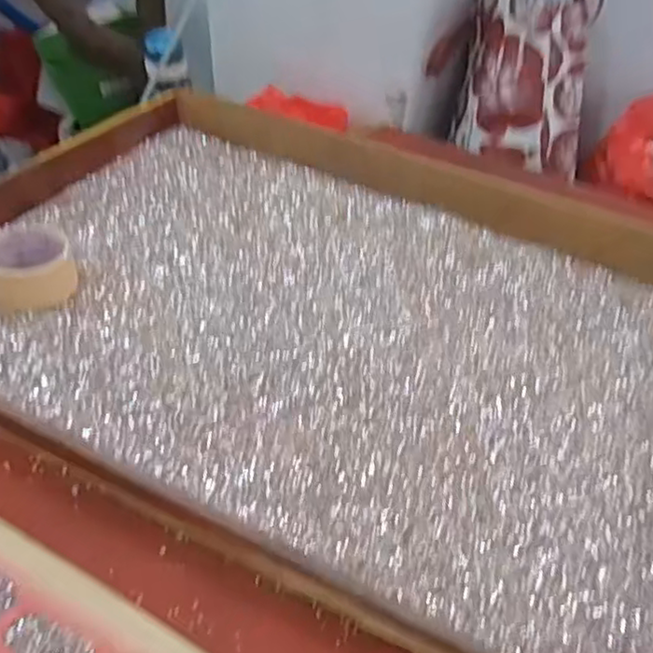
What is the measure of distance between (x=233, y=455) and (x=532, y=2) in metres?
0.876

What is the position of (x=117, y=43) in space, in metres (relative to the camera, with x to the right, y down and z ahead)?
(-0.417, -0.567, 1.400)

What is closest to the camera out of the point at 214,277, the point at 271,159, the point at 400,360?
the point at 400,360

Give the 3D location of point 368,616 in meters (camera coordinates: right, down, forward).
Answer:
(0.033, 0.218, 0.479)

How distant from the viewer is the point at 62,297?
770 millimetres

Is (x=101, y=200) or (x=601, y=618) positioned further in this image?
(x=101, y=200)

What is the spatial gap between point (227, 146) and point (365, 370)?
1.689 feet

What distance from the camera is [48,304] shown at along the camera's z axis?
29.99 inches

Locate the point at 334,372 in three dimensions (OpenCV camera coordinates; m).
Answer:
(0.011, 0.051, 0.698)

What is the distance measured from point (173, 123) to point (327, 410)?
0.635 metres

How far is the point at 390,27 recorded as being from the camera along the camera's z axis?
3.872 ft

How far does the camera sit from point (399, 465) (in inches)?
24.12

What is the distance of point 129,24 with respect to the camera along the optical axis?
1458mm

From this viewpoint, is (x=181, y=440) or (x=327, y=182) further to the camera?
(x=327, y=182)

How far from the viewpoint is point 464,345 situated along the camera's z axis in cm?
73.5

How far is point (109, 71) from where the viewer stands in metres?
1.419

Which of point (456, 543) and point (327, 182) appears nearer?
point (456, 543)

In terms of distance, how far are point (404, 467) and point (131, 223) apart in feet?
1.646

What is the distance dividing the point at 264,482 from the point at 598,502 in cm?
30.4

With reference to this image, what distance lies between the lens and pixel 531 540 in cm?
55.1

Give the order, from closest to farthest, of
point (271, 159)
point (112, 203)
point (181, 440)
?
point (181, 440)
point (112, 203)
point (271, 159)

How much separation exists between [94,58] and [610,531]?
51.81 inches

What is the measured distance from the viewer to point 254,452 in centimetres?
61.6
